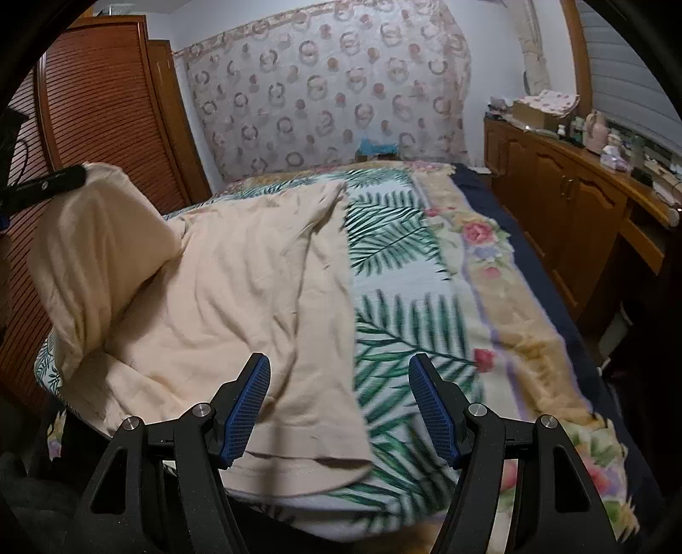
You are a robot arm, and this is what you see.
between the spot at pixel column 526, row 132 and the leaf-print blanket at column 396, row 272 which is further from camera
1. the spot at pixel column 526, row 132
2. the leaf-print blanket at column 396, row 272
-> 1
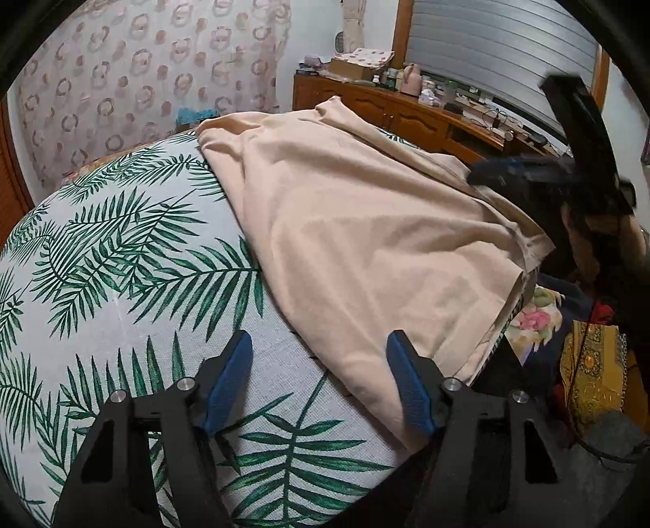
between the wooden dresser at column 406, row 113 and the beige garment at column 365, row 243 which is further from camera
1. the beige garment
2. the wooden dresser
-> 2
